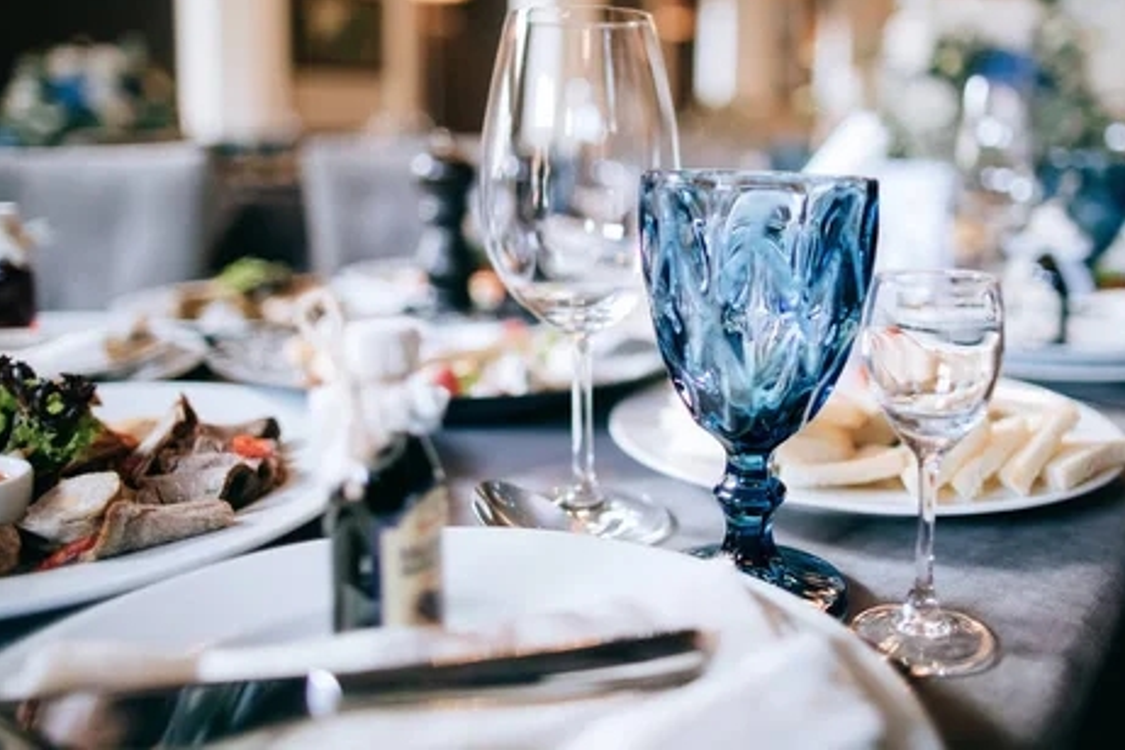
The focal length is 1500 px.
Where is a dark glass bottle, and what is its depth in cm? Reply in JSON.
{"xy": [390, 539], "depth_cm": 48.7}
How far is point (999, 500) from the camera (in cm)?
66.5
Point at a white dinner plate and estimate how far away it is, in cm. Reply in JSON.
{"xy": [687, 463], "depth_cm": 71.9}
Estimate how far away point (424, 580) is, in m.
0.491
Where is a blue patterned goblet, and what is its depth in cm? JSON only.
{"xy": [758, 332], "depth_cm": 59.1}
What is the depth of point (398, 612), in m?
0.486
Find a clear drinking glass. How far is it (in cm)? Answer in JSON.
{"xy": [578, 203], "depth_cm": 72.6}
